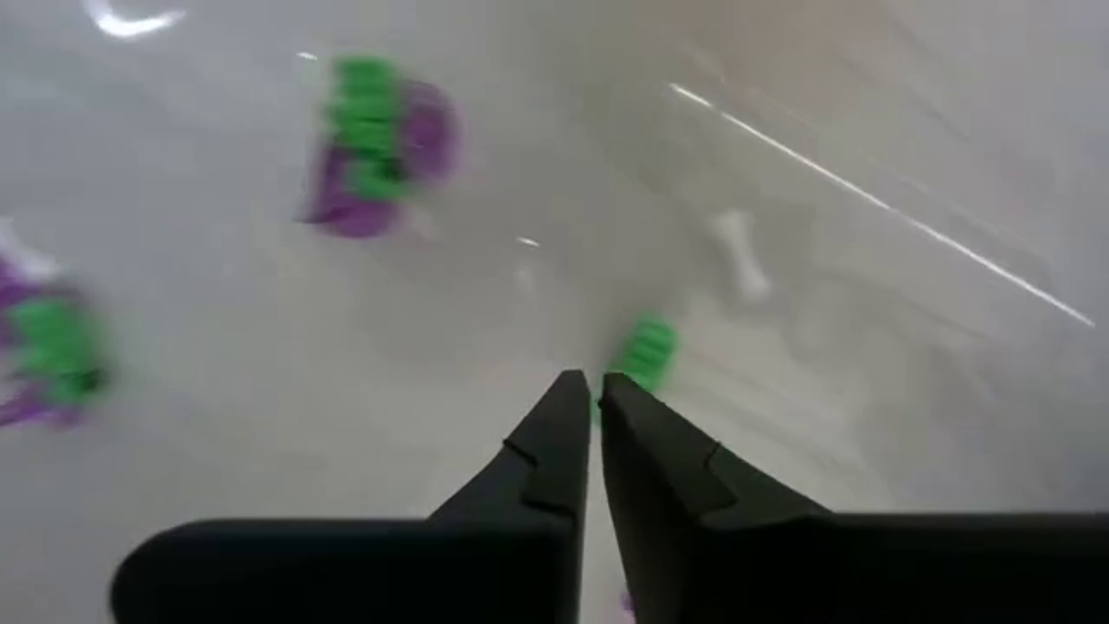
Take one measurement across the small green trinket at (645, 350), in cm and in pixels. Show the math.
Real size: about 1.4 cm
Endpoints: (624, 340), (669, 362)
Apparent size = sqrt((669 - 624)^2 + (362 - 340)^2) = 50 px
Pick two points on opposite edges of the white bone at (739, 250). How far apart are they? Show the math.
Real size: about 2.6 cm
Endpoints: (728, 212), (755, 302)
Apparent size = sqrt((755 - 728)^2 + (302 - 212)^2) = 94 px
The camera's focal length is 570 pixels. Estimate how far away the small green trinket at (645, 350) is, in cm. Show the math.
Distance from the camera = focal length * real size / apparent size = 570 * 1.4 / 50 = 16.0 cm
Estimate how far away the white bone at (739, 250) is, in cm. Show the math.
Distance from the camera = focal length * real size / apparent size = 570 * 2.6 / 94 = 15.8 cm
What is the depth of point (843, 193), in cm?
14.3
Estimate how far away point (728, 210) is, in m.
0.15
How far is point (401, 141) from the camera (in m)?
0.14
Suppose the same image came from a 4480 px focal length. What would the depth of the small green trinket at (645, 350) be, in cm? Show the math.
Distance from the camera = focal length * real size / apparent size = 4480 * 1.4 / 50 = 125.4 cm
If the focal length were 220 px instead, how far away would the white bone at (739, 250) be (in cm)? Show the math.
Distance from the camera = focal length * real size / apparent size = 220 * 2.6 / 94 = 6.1 cm
